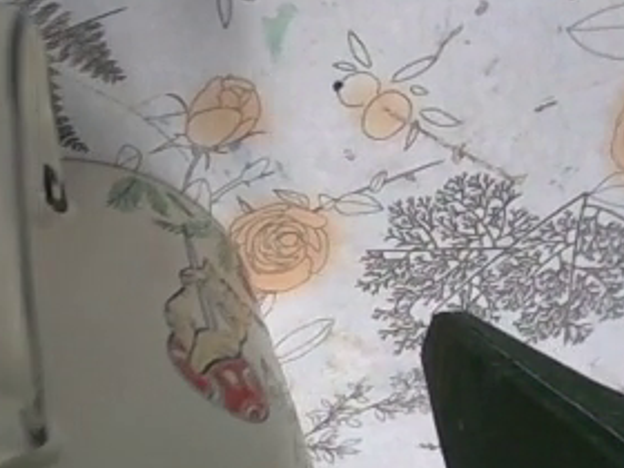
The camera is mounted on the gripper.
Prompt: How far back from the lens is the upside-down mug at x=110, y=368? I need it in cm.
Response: 15.0 cm.

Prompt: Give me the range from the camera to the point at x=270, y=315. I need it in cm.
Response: 25.2 cm.

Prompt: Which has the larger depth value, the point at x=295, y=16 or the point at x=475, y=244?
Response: The point at x=475, y=244.

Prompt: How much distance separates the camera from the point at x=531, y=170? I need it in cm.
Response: 24.8 cm.

